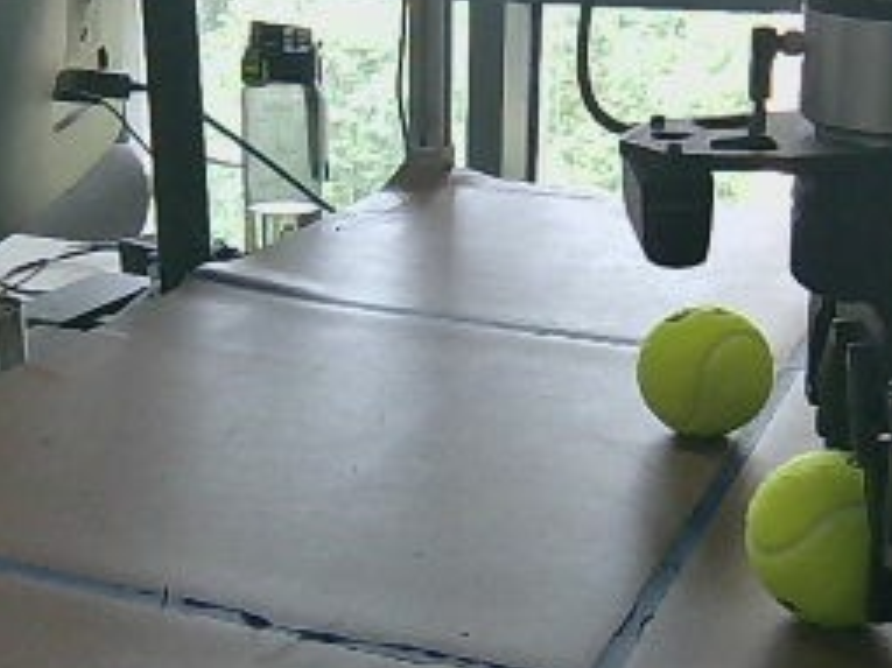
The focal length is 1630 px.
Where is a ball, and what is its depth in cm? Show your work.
Location: (701, 361)
Edge pixels: (645, 401), (764, 341)
Span in pixels = √((764 − 645)² + (401 − 341)²) = 133 px
True span ≈ 6.5 cm
Depth = focal length × true span ÷ span in pixels = 1630 × 6.5 ÷ 133 = 79.7 cm
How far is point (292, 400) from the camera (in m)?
0.87
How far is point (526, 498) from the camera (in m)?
0.75
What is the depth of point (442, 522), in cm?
71.9
